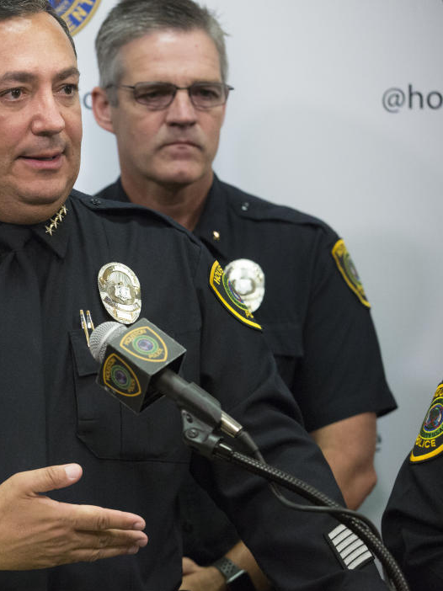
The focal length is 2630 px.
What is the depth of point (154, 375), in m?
2.967
